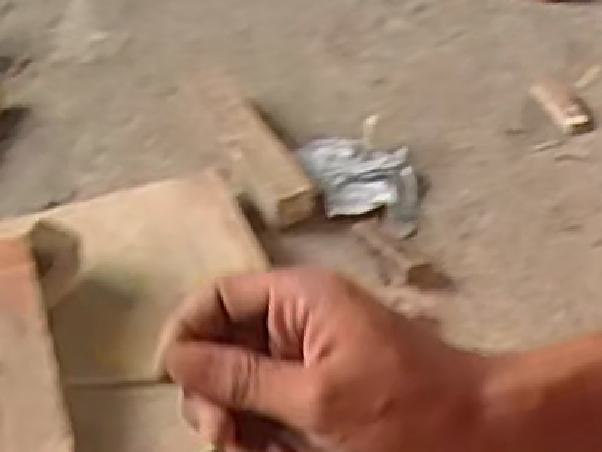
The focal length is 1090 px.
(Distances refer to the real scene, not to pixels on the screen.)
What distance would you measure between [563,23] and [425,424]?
1059 millimetres

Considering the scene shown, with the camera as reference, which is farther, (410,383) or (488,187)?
(488,187)

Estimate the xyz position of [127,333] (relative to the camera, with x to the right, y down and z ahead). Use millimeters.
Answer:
(-145, 90, 925)

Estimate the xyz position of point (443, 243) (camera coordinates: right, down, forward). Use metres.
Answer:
(0.140, 0.017, 1.067)

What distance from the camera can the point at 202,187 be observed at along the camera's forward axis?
1065mm

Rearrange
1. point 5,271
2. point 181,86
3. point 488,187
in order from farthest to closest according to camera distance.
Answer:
point 181,86 > point 488,187 > point 5,271

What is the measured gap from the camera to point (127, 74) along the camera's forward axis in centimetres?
126.0

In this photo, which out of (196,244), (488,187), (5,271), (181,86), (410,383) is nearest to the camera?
(410,383)

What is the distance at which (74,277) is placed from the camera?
0.922m

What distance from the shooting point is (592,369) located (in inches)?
16.22

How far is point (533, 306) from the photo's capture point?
0.996 meters

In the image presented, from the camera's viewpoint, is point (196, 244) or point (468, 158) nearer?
point (196, 244)

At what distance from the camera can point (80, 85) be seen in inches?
48.54

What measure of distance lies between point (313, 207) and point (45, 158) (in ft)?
0.950

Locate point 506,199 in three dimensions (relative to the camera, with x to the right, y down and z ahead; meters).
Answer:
(0.211, -0.027, 1.106)

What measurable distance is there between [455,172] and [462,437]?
73.8 centimetres

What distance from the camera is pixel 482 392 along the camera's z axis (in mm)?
409

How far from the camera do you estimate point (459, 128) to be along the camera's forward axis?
1187 mm

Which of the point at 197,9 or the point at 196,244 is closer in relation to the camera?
the point at 196,244

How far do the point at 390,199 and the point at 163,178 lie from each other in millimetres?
225

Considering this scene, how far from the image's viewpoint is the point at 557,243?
105.9 centimetres

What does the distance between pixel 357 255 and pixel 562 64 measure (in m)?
0.457

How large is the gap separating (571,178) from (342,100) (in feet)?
0.890
